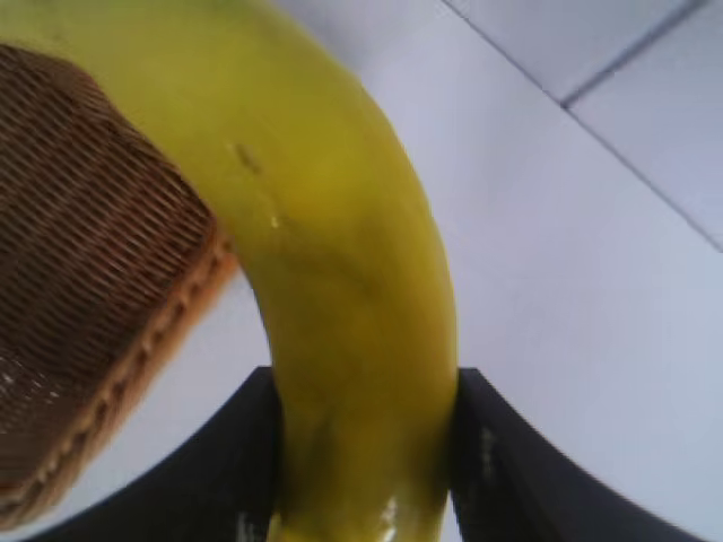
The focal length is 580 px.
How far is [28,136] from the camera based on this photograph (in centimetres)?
29.4

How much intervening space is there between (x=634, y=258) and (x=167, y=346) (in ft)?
0.854

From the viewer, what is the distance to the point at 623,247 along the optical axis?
13.32 inches

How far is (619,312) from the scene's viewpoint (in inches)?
13.24

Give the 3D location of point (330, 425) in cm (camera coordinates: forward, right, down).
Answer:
(10.0, -0.6, 2.9)

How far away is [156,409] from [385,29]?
240 mm

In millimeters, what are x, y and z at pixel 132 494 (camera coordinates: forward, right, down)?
(73, -29, 29)

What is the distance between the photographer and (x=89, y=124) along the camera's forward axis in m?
0.297

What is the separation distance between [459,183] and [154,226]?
16.6 centimetres

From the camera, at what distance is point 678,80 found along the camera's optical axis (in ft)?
1.067

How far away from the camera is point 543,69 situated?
1.101 ft

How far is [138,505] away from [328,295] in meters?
0.041

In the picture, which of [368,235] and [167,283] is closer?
[368,235]

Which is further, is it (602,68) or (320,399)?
(602,68)

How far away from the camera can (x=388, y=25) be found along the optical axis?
327mm

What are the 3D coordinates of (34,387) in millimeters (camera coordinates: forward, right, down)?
(287, -162, 64)

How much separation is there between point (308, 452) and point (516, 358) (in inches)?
9.74

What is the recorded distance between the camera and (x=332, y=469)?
0.332 ft

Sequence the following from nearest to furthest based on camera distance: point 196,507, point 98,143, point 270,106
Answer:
1. point 196,507
2. point 270,106
3. point 98,143

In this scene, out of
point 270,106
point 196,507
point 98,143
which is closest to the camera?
point 196,507

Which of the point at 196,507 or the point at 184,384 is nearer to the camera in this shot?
the point at 196,507

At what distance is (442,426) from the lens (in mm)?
105

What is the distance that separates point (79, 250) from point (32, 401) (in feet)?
0.252
